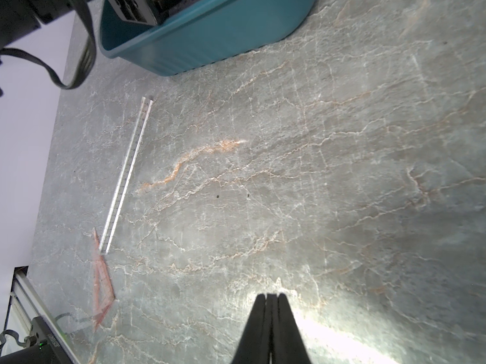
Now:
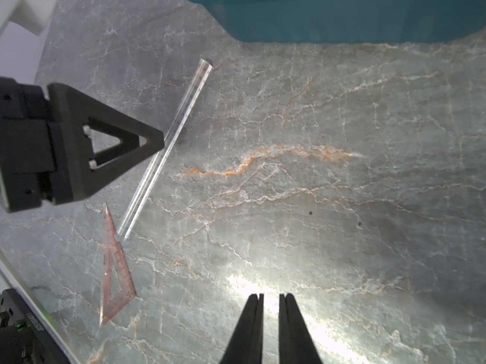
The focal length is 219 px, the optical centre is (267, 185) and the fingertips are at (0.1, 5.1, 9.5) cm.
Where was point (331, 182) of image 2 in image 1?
[228, 168]
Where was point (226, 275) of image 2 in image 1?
[169, 263]
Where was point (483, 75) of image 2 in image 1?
[312, 55]
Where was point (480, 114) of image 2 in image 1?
[314, 86]
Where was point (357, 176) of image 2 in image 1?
[244, 158]
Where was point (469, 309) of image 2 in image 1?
[323, 245]
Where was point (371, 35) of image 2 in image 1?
[239, 47]
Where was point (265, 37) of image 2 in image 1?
[181, 68]
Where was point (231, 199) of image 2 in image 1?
[169, 200]
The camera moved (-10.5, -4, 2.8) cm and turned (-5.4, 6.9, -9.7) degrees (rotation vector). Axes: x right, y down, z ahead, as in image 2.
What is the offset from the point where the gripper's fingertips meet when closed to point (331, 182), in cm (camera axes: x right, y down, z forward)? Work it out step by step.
In image 1: (228, 168)
Lens distortion: small
With the camera's turn undone = (228, 168) rotated by (5.4, -6.9, 9.7) degrees = (205, 137)
Parallax in x = 205 - 331 = -126 px
Pixels from centre = 205 - 267 = -62 px
Depth = (focal length × move right - pixels from centre × move ahead) / parallax = (219 × (-10.5) - (-62) × 2.8) / (-126) = (-2299.5 - (-173.6)) / (-126) = -2125.9 / (-126) = 16.9 cm
Right of the camera = (x - centre x) × depth / focal length = (331 - 267) × 16.9 / 219 = 4.9 cm
Down from the camera = (y - centre y) × depth / focal length = (182 - 185) × 16.9 / 219 = -0.2 cm
From the fingertips = (right, down, depth) - fingertips = (4.9, -0.2, 16.9) - (0.1, 5.1, 9.5) = (4.8, -5.3, 7.4) cm
Between the fingers? no
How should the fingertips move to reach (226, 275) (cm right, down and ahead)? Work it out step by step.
In image 1: (169, 263)
Lens distortion: small
With the camera's turn undone = (169, 263) rotated by (5.4, -6.9, 9.7) degrees = (128, 225)
Parallax in x = 128 - 226 = -98 px
Pixels from centre = 128 - 267 = -139 px
Depth = (focal length × move right - pixels from centre × move ahead) / parallax = (219 × (-10.5) - (-139) × 2.8) / (-98) = (-2299.5 - (-389.2)) / (-98) = -1910.3 / (-98) = 19.5 cm
Right of the camera ≈ -3.7 cm
Down from the camera ≈ 7.5 cm
From the fingertips = (right, down, depth) - fingertips = (-3.7, 7.5, 19.5) - (0.1, 5.1, 9.5) = (-3.8, 2.4, 10.0) cm
Between the fingers? no
